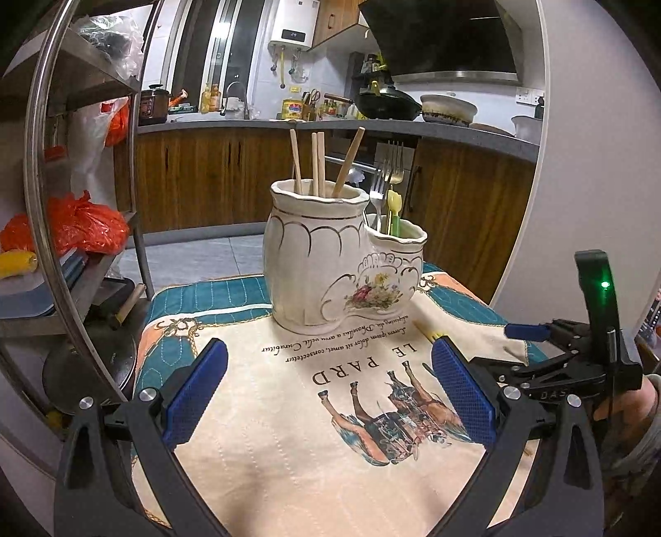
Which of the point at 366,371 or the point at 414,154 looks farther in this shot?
the point at 414,154

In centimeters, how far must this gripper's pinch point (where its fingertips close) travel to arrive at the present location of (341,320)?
12.9

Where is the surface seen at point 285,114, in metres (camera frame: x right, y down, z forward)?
(-0.314, -1.186, 1.636)

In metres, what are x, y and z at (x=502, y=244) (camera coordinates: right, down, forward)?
(0.409, -0.062, 0.487)

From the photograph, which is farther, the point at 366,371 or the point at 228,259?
the point at 228,259

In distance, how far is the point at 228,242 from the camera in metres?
1.565

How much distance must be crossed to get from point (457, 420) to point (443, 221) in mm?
591

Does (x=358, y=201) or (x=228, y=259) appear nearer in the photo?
(x=358, y=201)

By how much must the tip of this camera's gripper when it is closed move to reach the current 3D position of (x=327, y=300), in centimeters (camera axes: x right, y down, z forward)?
(0.1, -1.0, 8.3)

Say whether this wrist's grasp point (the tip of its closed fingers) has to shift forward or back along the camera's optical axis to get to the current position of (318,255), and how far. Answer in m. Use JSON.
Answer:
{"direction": "forward", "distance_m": 0.061}

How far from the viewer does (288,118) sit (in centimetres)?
163.8

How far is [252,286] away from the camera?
290 millimetres

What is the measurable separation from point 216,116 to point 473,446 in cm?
213.7

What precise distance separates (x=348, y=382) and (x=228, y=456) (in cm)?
11.2

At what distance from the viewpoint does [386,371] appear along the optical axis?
21.0cm

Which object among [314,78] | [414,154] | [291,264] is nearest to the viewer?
[291,264]

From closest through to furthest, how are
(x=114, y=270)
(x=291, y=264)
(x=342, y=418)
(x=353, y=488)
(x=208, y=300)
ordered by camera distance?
(x=353, y=488) < (x=342, y=418) < (x=291, y=264) < (x=208, y=300) < (x=114, y=270)

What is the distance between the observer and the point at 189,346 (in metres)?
0.197

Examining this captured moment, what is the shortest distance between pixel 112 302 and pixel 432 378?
32.79 inches

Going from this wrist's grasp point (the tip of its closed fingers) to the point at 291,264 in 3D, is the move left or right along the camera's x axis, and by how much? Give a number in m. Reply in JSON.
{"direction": "left", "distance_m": 0.027}

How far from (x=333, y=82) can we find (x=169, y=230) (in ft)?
5.440

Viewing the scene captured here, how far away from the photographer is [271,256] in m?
0.207

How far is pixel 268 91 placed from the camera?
5.452 ft

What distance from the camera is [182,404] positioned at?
0.066 meters

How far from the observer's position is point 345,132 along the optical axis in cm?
102.8

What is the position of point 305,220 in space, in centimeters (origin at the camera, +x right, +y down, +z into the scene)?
(-1.6, -3.8, 18.6)

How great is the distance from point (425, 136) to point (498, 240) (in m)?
0.355
